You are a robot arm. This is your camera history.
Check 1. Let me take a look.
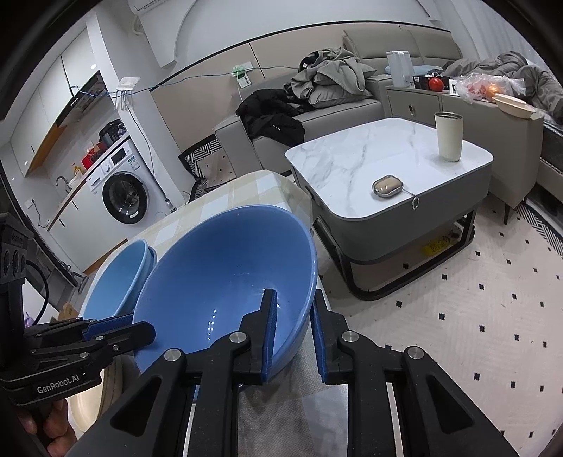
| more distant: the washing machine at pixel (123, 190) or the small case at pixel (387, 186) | The washing machine. |
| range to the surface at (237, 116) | 1383 mm. |
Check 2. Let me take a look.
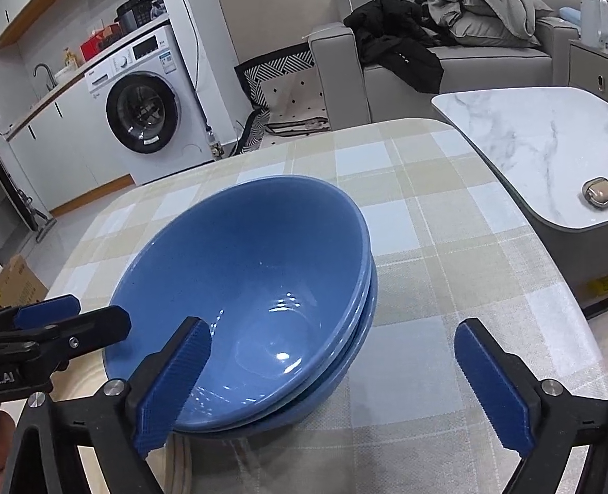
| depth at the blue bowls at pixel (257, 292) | 254 mm. |
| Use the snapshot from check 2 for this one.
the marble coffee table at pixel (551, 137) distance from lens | 529 mm. |
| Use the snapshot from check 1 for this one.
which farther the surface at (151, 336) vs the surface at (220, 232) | The surface at (220, 232). |
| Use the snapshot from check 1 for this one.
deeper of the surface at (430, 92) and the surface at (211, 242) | The surface at (430, 92). |
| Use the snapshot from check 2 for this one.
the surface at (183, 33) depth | 1346 mm. |
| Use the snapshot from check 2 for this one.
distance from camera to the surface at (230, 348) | 230 mm. |
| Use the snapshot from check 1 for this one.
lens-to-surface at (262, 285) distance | 204 mm. |
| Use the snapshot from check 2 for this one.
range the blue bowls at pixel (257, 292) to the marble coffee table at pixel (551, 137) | 718 mm. |
